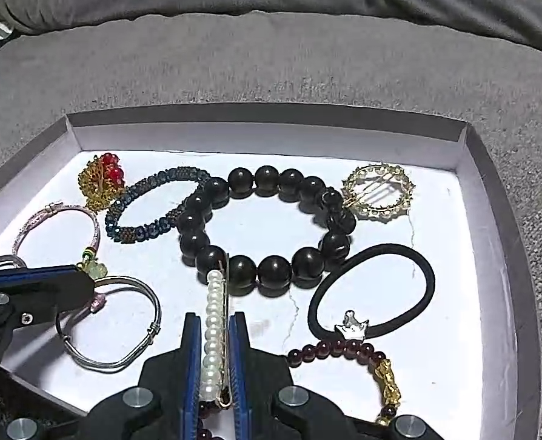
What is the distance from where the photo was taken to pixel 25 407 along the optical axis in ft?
0.375

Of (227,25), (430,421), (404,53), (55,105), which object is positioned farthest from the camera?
(227,25)

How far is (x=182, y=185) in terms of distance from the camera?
22.6cm

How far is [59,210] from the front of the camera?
0.218 metres

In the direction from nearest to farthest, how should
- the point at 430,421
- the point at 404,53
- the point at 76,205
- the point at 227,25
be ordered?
the point at 430,421, the point at 76,205, the point at 404,53, the point at 227,25

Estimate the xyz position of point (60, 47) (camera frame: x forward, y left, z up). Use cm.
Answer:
(59.3, 39.8, 34.9)

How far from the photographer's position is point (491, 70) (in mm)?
371

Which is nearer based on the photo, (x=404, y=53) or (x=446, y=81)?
(x=446, y=81)

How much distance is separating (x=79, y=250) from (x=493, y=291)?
21.0 centimetres

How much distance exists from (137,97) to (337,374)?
0.324 meters

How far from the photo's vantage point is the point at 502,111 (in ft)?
0.947

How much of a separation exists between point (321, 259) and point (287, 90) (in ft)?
0.696

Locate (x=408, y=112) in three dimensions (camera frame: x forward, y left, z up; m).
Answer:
(0.203, -0.082, 0.063)

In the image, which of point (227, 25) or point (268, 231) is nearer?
point (268, 231)

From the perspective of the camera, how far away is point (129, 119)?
0.252m

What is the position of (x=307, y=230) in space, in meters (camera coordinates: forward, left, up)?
(0.187, -0.018, -0.005)

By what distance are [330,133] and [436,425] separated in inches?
6.66

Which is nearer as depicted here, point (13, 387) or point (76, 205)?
point (13, 387)

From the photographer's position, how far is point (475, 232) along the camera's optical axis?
171 millimetres

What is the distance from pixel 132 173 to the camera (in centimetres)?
24.2

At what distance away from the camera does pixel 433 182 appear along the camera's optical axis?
20.8cm

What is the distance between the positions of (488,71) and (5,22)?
1158 mm

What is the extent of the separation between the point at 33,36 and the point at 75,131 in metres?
0.795
